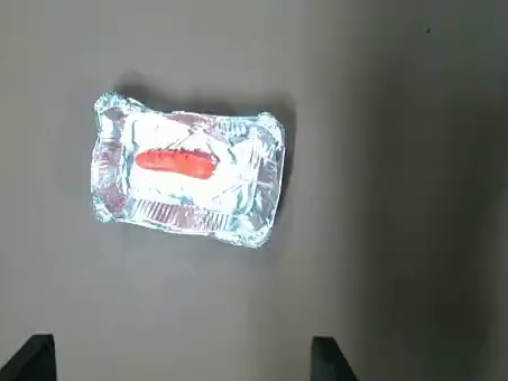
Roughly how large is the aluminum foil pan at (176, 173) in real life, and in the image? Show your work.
Physical size ≈ 23.0 cm
Edges: (92, 158), (281, 183)
Apparent size = √((281 - 92)² + (183 - 158)²) = 191 px
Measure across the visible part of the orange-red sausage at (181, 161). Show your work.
Physical size ≈ 9.7 cm
Edges: (139, 153), (215, 168)
Apparent size = √((215 - 139)² + (168 - 153)²) = 77 px
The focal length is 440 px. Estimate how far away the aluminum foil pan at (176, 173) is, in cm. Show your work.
Depth = focal length × physical size / apparent size = 440 × 23.0 / 191 = 53.0 cm
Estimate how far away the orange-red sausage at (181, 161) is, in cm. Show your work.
Depth = focal length × physical size / apparent size = 440 × 9.7 / 77 = 55.4 cm
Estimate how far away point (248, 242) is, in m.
0.53
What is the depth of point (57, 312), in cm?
63.2
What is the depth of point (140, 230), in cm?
58.6
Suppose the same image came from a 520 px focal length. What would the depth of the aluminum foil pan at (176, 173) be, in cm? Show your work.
Depth = focal length × physical size / apparent size = 520 × 23.0 / 191 = 62.6 cm
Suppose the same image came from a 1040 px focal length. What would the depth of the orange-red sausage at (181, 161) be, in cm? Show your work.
Depth = focal length × physical size / apparent size = 1040 × 9.7 / 77 = 131.0 cm
